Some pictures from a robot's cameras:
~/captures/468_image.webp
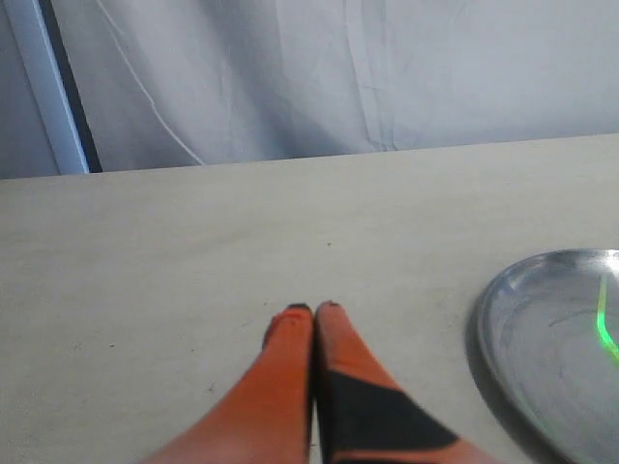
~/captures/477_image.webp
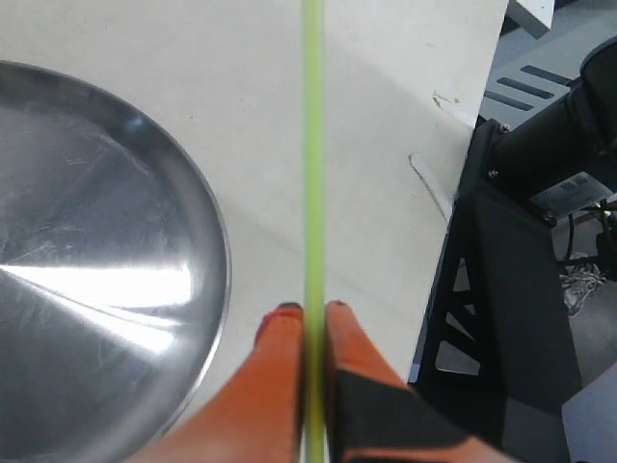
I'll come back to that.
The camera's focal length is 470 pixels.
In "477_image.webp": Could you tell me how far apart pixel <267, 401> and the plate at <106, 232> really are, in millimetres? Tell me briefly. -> About 226 mm, straight-line.
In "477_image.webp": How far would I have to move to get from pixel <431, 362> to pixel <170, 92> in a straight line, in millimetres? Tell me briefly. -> ~374 mm
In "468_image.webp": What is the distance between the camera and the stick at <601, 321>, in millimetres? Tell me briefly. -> Roughly 374 mm.
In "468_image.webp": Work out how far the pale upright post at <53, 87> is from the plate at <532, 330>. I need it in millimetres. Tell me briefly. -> Somewhere around 628 mm.
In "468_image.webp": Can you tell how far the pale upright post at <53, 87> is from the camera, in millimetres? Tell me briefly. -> Roughly 635 mm from the viewpoint.
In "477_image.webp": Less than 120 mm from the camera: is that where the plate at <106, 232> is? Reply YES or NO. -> NO
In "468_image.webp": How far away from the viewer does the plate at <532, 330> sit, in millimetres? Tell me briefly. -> Close to 367 mm.
